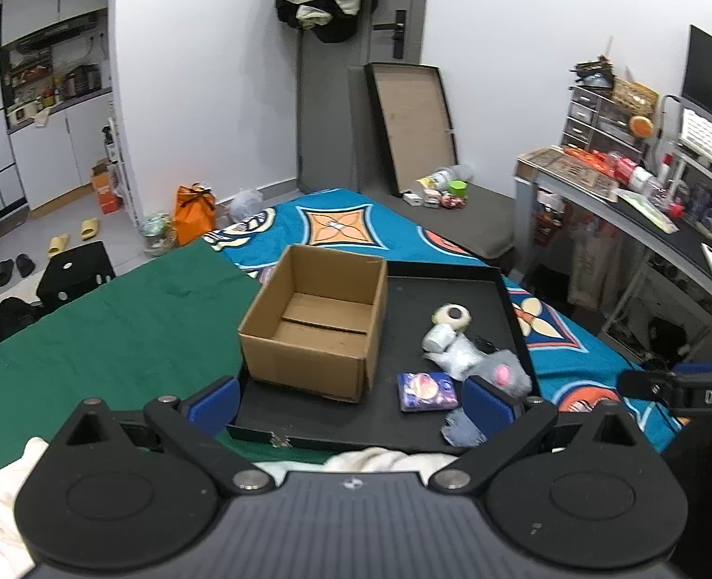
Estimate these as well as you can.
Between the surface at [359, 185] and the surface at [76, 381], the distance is 84.2 cm.
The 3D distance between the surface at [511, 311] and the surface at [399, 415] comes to 26.8 cm.
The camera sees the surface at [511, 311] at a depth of 53.4 cm.
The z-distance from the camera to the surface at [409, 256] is 68.0 cm.
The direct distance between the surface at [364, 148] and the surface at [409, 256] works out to 41.5 cm.
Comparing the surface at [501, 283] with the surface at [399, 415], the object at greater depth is the surface at [501, 283].
